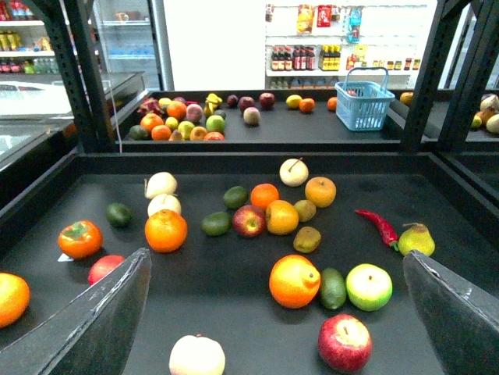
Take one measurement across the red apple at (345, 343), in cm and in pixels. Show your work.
Real span ≈ 8.0 cm
Opposite edges: (319, 334), (371, 352)
Apparent span = √((371 − 319)² + (352 − 334)²) = 55 px
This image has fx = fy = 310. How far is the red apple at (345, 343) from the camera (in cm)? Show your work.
Depth = focal length × real span / apparent span = 310 × 8.0 / 55 = 45.1 cm
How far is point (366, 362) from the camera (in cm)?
46.0
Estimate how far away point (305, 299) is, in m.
0.559
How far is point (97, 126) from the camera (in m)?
1.028
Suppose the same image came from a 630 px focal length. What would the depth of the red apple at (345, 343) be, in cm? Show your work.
Depth = focal length × real span / apparent span = 630 × 8.0 / 55 = 91.6 cm
